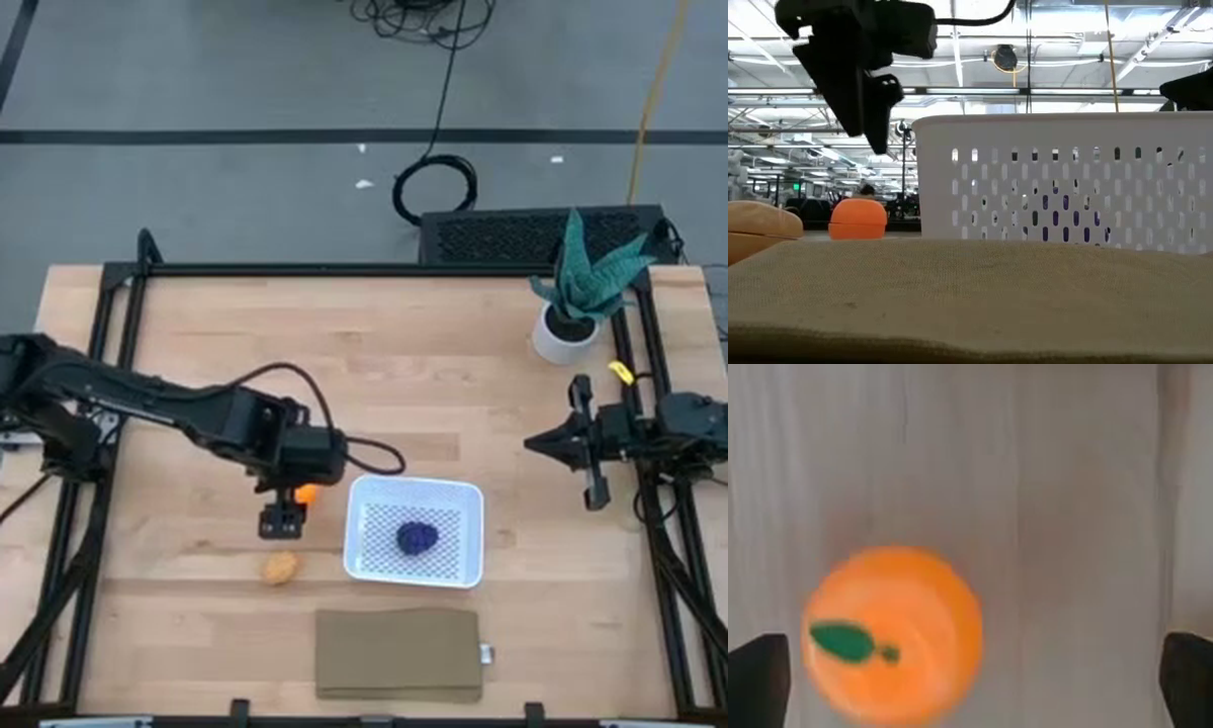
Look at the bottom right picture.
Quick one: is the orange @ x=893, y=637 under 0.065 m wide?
Yep
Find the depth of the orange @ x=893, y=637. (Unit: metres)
0.163 m
